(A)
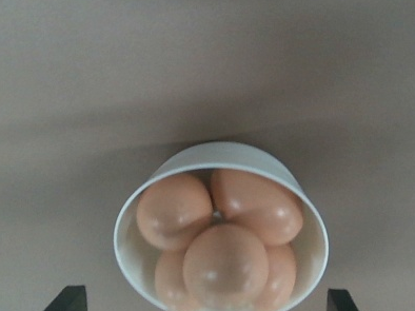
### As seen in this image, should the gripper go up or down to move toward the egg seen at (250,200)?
Up.

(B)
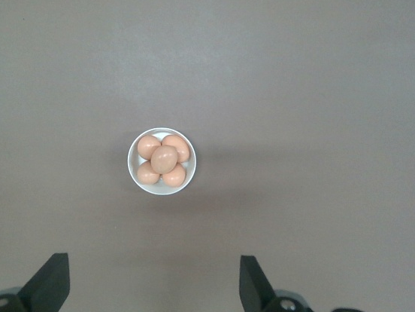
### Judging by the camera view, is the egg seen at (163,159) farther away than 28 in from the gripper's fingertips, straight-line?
No.

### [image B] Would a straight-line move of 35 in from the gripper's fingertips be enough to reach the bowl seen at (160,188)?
Yes.

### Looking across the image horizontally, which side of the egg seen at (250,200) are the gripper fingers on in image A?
Left.

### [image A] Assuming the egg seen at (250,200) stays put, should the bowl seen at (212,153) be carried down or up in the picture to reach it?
Down.

